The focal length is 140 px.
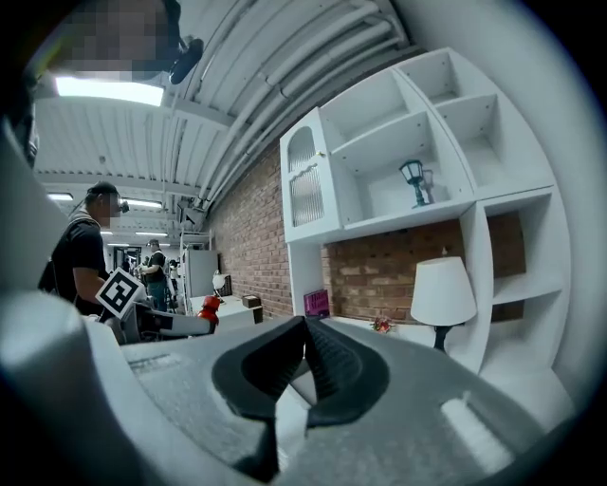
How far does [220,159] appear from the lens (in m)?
1.554

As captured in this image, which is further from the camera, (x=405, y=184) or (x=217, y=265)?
(x=217, y=265)

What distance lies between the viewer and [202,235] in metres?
2.830

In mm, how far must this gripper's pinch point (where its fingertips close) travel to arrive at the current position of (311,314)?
636

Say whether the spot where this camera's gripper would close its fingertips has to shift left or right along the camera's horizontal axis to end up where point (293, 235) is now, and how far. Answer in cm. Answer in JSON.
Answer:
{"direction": "left", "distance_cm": 4.1}

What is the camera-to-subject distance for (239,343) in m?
0.061

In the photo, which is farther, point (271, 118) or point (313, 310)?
point (271, 118)

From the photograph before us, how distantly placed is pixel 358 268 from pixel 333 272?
0.164 metres

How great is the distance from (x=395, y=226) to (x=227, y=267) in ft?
7.837

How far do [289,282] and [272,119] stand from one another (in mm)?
1627

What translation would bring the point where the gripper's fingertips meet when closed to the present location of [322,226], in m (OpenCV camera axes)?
(0.077, -0.111, 0.419)

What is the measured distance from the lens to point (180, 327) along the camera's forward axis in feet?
0.490

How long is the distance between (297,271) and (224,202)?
250.3cm

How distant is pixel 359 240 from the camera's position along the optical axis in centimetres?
75.6

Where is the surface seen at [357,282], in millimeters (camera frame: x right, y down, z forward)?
(295, 224, 752)

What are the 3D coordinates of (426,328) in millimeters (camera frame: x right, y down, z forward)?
(500, 356, 423)

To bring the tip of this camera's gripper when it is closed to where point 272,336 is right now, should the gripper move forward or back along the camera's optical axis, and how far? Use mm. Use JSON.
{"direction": "back", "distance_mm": 34}

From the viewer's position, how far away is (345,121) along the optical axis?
0.632 metres

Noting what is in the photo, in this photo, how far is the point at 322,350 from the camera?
0.079 m

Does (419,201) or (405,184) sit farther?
(405,184)

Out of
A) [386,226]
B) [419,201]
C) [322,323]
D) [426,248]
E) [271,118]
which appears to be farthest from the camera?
[271,118]

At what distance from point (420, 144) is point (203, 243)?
148.65 inches

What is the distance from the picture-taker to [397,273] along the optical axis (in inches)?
24.04

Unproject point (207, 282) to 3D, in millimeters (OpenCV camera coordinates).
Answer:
(-1677, 699, 2153)

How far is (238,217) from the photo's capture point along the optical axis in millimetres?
1920

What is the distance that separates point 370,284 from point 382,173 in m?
0.569

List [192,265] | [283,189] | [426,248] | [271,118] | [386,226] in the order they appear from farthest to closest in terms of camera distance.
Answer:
[192,265]
[271,118]
[283,189]
[426,248]
[386,226]
